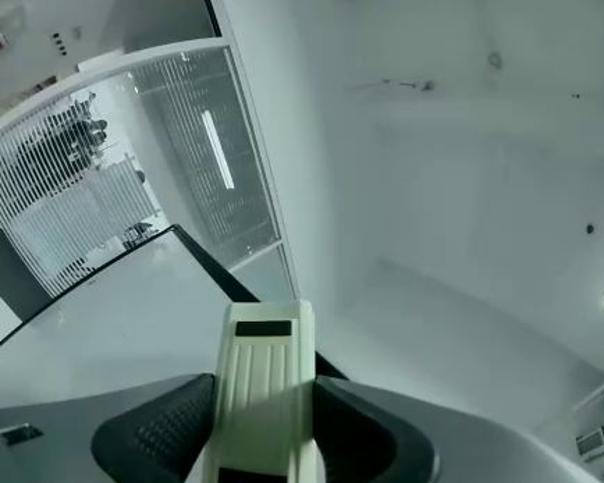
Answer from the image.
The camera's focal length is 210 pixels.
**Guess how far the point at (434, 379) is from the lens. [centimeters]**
About 153.7 cm

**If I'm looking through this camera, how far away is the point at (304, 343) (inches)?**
About 3.8 in

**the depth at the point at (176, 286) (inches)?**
About 9.4 in

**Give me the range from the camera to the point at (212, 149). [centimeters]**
About 105.3 cm

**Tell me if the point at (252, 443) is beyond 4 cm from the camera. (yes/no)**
Yes

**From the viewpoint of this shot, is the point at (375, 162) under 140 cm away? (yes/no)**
No

